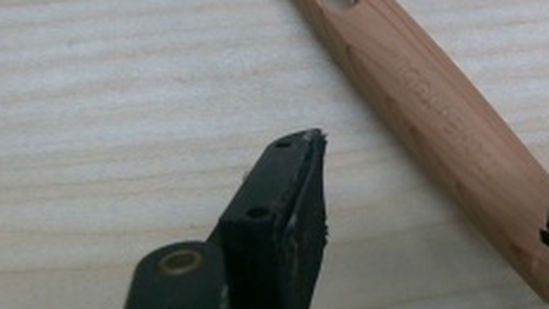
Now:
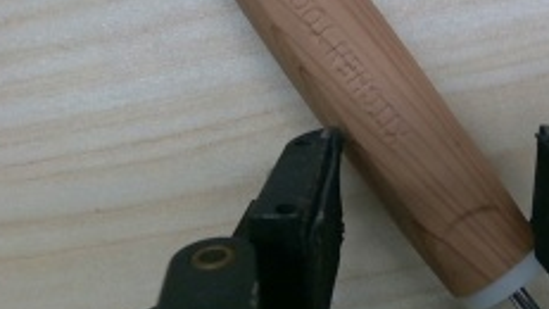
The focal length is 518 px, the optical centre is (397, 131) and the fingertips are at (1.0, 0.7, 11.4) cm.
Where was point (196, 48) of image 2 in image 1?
[297, 92]
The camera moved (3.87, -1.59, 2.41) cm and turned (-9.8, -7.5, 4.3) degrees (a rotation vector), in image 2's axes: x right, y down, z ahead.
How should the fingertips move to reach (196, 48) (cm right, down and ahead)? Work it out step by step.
Match in image 1: (297, 92)
Lens distortion: small
Without the rotation = (297, 92) rotated by (9.8, 7.5, -4.3) degrees = (358, 7)
Disparity in x = 358 - 196 = 162 px
Pixels from centre = 358 - 397 = -39 px
Depth = (focal length * move right - pixels from centre * move ahead) / disparity = (518 * 3.87 - (-39) * 2.41) / 162 = (2004.66 - (-93.99)) / 162 = 2098.65 / 162 = 13.0 cm
Right of the camera = (x - centre x) * depth / focal length = (196 - 397) * 13.0 / 518 = -5.0 cm
Down from the camera = (y - centre y) * depth / focal length = (48 - 131) * 13.0 / 518 = -2.1 cm
Offset = (right, down, depth) - fingertips = (-5.0, -2.1, 13.0) - (1.0, 0.7, 11.4) = (-6.0, -2.8, 1.6) cm
If I closed now, would that point be between the fingertips? no
